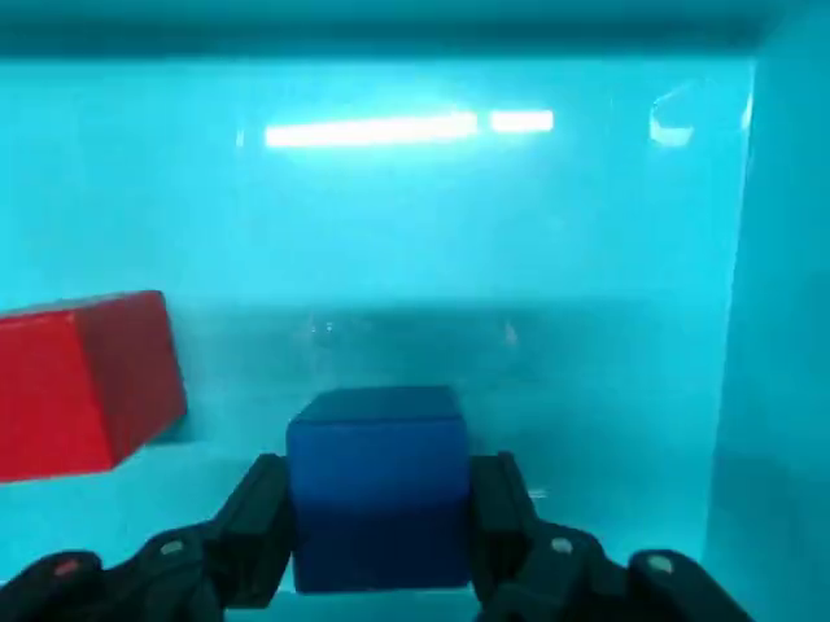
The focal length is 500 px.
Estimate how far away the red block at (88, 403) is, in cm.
14.5
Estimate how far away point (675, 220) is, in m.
0.180
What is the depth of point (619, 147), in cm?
17.5
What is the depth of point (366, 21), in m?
0.165
